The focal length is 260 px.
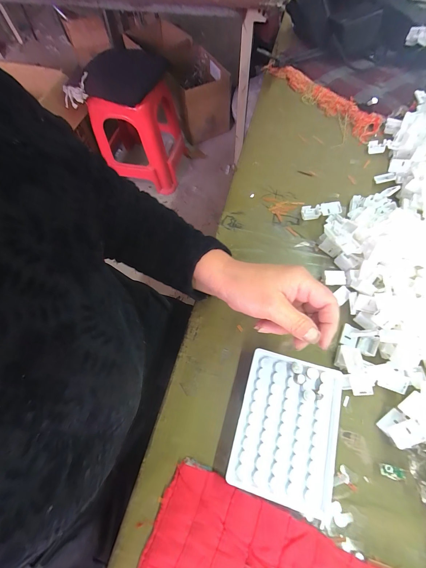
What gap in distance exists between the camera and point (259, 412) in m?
0.266

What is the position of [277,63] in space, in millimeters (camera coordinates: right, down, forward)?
(135, -459, 536)

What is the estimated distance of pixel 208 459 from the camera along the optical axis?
27.0 cm

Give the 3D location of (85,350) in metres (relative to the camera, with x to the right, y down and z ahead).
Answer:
(-0.090, 0.047, 0.181)

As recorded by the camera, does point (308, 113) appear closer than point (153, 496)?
No

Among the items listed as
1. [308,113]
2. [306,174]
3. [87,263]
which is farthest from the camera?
[308,113]

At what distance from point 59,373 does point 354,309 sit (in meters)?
0.314

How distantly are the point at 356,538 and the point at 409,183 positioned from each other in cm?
43.3

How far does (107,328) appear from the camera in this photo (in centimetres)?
19.4

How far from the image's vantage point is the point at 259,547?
0.234m

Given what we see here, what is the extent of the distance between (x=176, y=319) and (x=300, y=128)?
1.404 feet

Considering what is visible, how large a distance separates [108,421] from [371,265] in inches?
12.83

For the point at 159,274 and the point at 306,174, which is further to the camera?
the point at 306,174

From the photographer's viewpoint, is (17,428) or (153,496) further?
(153,496)

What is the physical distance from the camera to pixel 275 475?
24.3cm

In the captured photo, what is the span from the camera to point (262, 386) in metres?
0.277

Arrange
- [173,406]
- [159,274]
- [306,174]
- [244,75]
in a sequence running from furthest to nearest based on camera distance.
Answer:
[244,75] → [306,174] → [159,274] → [173,406]

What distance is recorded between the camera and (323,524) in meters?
0.244

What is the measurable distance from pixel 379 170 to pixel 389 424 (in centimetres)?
37.8

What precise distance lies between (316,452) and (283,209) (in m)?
0.320

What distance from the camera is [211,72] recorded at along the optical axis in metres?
1.334

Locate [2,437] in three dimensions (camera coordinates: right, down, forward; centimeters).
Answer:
(-12.2, 8.9, 14.9)

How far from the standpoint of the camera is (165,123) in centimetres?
132.9
